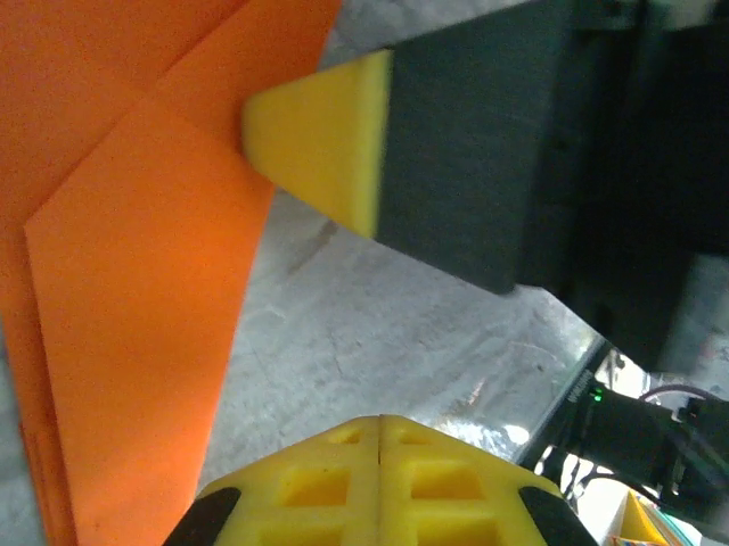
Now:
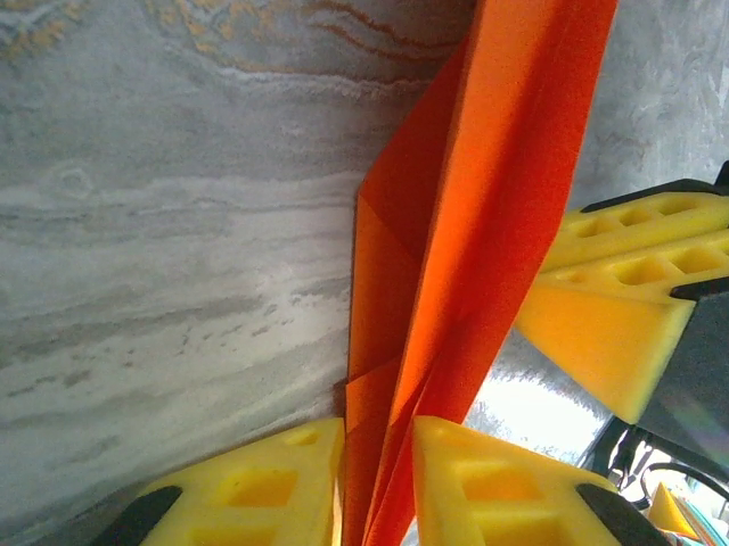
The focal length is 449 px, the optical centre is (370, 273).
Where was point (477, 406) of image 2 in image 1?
hidden
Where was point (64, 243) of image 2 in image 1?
out of view
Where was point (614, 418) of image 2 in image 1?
[537, 435]
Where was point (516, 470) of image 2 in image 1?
on the gripper
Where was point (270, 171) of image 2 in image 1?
out of view
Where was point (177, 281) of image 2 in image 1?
out of view
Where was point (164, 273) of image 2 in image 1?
out of view
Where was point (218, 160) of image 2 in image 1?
out of view
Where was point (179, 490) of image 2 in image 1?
on the gripper
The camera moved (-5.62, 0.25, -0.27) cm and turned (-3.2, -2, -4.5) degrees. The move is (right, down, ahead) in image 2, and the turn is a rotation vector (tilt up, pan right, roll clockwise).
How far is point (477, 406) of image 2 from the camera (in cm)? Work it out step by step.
Same point in image 1: hidden, so can't triangulate
Depth by eye ~ 15.1 cm
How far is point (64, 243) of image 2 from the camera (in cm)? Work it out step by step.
Same point in image 1: out of view, so can't triangulate
Depth by eye ~ 5.4 cm
